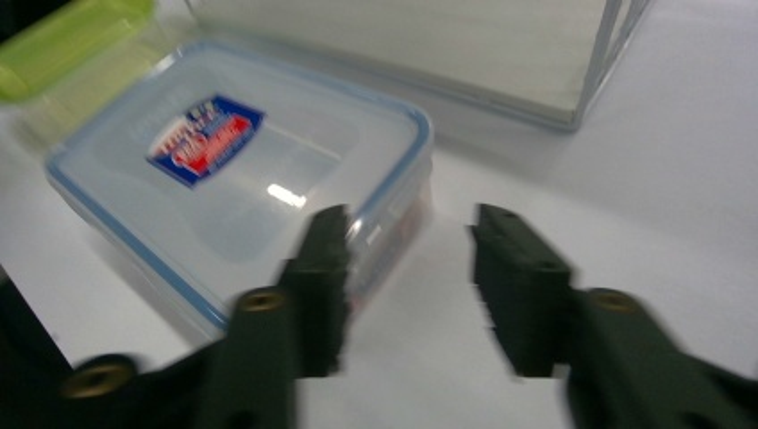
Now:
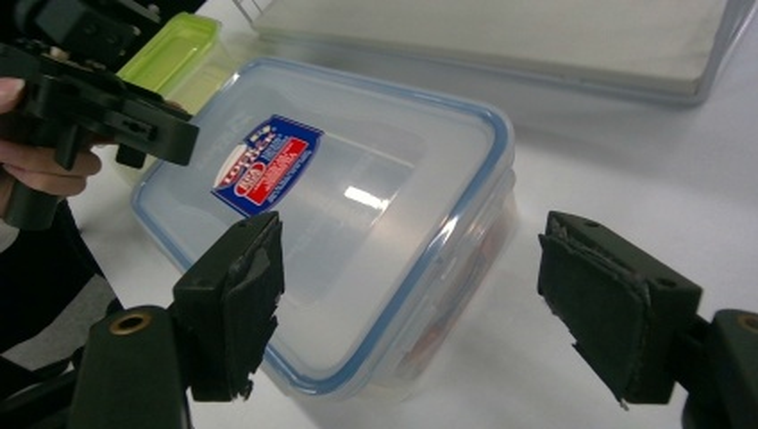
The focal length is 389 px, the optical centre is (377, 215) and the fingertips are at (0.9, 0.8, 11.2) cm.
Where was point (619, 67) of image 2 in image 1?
[519, 94]
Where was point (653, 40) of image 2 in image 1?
[545, 77]
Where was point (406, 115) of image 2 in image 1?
[343, 107]
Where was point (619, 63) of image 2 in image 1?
[519, 91]
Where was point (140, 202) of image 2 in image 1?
[58, 165]
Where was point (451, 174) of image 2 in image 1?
[379, 158]
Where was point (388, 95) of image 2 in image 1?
[328, 89]
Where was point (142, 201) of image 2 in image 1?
[60, 164]
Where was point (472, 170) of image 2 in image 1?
[398, 157]
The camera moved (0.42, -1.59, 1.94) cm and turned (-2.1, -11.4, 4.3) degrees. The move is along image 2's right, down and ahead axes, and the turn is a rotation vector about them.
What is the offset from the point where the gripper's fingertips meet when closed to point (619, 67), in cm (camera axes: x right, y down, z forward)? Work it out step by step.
Match in image 1: (519, 94)
Lens distortion: small
With the camera's turn undone = (519, 94) rotated by (2.1, 11.4, -4.3) degrees = (606, 51)
Shift in y = 51 - 67 = -16 px
Pixels from centre = 51 - 215 = -164 px
Depth = (focal length * move down - pixels from centre * move ahead) / shift = (389 * (-1.59) - (-164) * 1.94) / (-16) = (-618.51 - (-318.16)) / (-16) = -300.35 / (-16) = 18.8 cm
Right of the camera ~ 11.8 cm
Down from the camera ~ -7.3 cm
Offset = (right, down, depth) - fingertips = (11.8, -7.3, 18.8) - (0.9, 0.8, 11.2) = (10.9, -8.1, 7.6) cm
Would the fingertips close on that exact spot? no
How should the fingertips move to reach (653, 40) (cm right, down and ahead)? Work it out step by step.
Match in image 1: (545, 77)
Lens distortion: small, but the point shifts too little to triangulate reliably
Depth ~ 19.4 cm
Right of the camera ~ 13.9 cm
Down from the camera ~ -8.8 cm
Offset = (right, down, depth) - fingertips = (13.9, -8.8, 19.4) - (0.9, 0.8, 11.2) = (13.0, -9.6, 8.2) cm
Would the fingertips close on that exact spot? no
